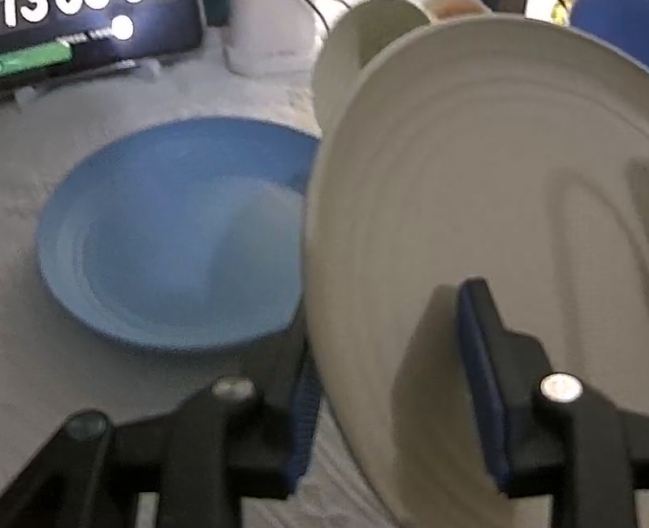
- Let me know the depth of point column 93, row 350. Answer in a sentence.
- The distance from the camera to point column 93, row 350 is 22.2 cm.
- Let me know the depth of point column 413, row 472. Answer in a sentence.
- The distance from the camera to point column 413, row 472 is 8.8 cm.
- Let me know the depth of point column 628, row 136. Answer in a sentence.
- The distance from the camera to point column 628, row 136 is 14.8 cm.
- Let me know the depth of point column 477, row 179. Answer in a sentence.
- The distance from the camera to point column 477, row 179 is 12.2 cm.
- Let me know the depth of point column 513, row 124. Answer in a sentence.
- The distance from the camera to point column 513, row 124 is 13.0 cm.
